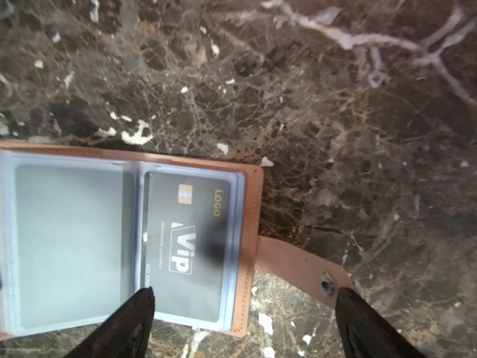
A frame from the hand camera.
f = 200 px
- Up or down from the gripper's aim in the wrist cam: how far to the black Vip credit card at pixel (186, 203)? Use m.
- I'd say 0.020 meters up.
- Is the black Vip credit card on the gripper's right or left side?
- Left, as far as I can tell.
- what's the forward distance to the black Vip credit card from the fingertips along the gripper's pointing direction
Use m.
- About 0.044 meters along the axis.
